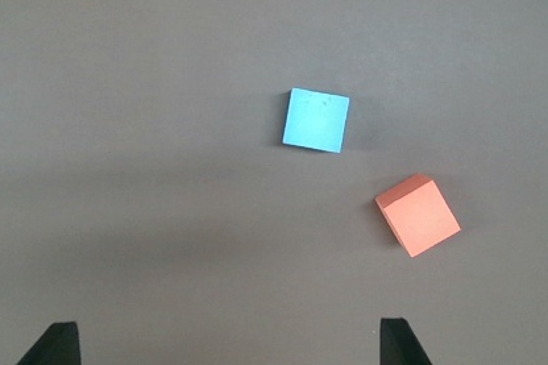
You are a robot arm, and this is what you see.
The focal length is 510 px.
Operator: Which way, and how far, should the hand shift sideways to be centered on the single orange cube? Round it.
Robot: right: 7 inches
Operator: Moving forward 30 inches along where it's aimed, does the hand stay short of the single orange cube?
Robot: no
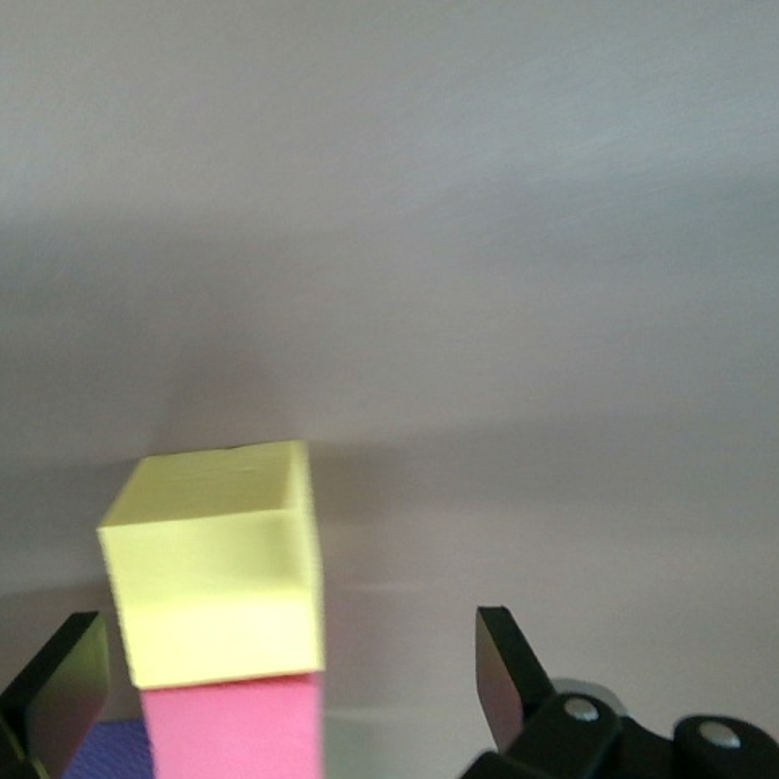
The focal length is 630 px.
Operator: Which way, and how far, should the hand shift sideways to be centered on the yellow cube @ (218, 560)? Round it.
Robot: left: 1 inch
Operator: Moving forward 2.4 inches along where it's aimed, does the hand stay short of the yellow cube @ (218, 560)?
Robot: no
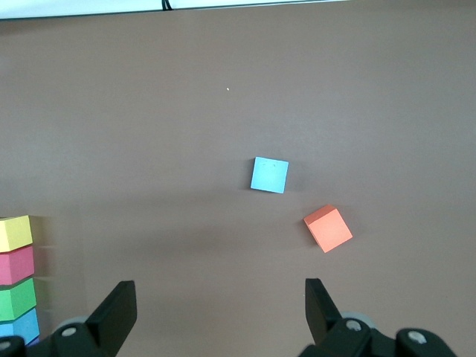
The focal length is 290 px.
Operator: Which way, and how far, should the hand shift sideways to be centered on the orange cube @ (328, 229)? Round it.
Robot: right: 7 inches
Operator: Moving forward 7 inches along where it's aimed, does the hand stay short of the orange cube @ (328, 229)?
Robot: yes
